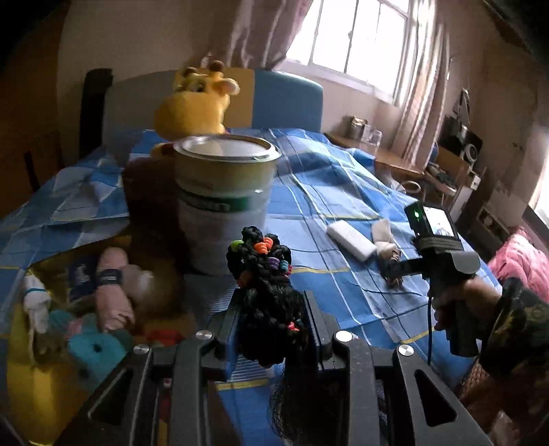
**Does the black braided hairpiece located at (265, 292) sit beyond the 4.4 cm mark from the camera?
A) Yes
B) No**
A

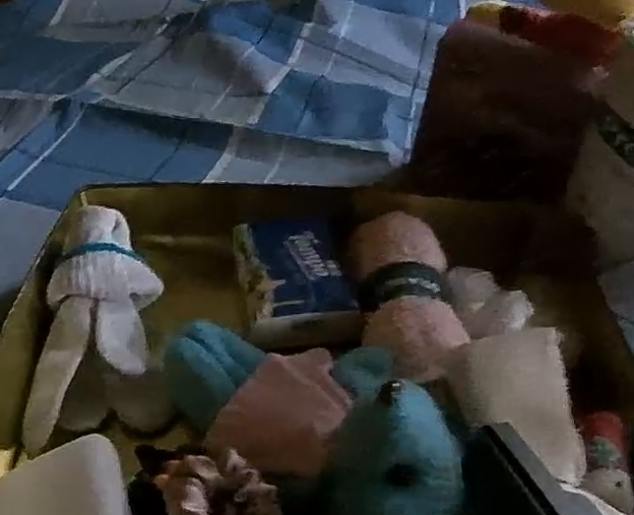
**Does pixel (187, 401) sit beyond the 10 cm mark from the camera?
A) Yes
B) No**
A

